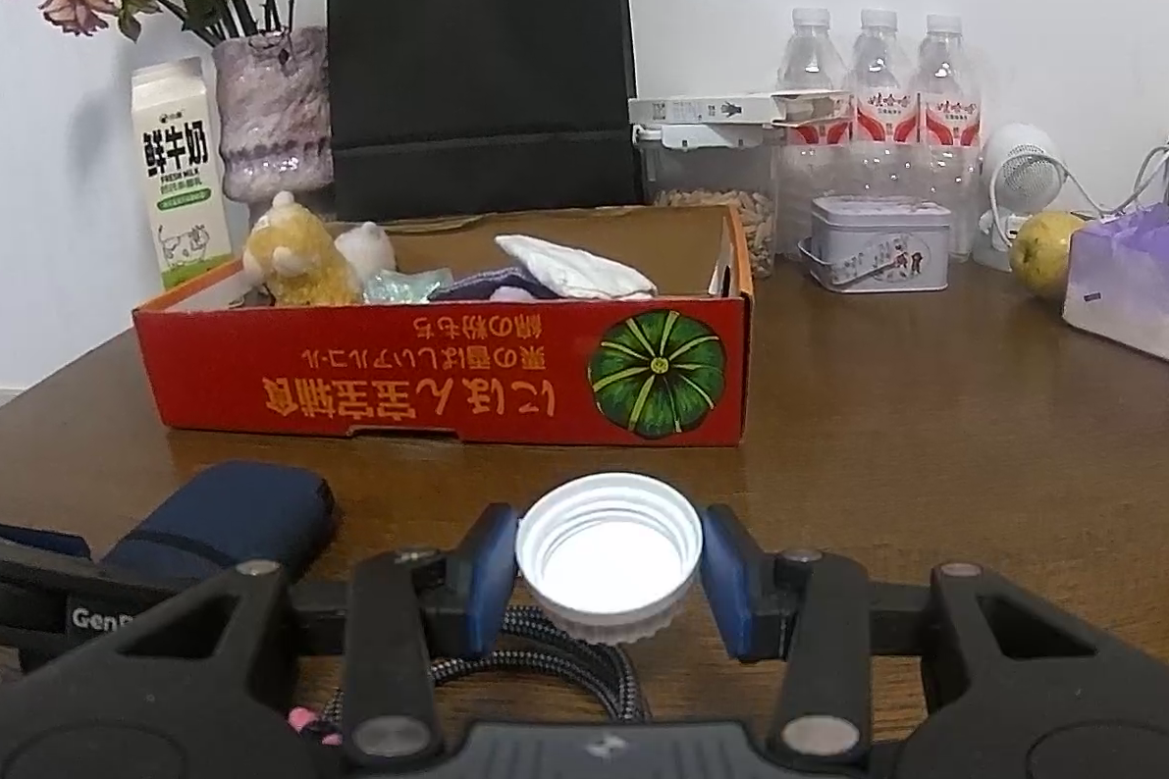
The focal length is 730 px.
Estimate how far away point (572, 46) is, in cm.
51.3
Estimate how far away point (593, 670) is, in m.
0.188
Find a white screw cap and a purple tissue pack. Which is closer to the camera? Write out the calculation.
White screw cap: at (609, 550), depth ≈ 13.1 cm
Purple tissue pack: at (1148, 285), depth ≈ 37.2 cm
Compare the depths: 13.1 < 37.2
Closer: white screw cap
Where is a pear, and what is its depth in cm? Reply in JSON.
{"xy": [1045, 251], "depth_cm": 46.3}
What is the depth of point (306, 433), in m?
0.347
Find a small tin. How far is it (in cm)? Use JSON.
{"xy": [878, 243], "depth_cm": 51.3}
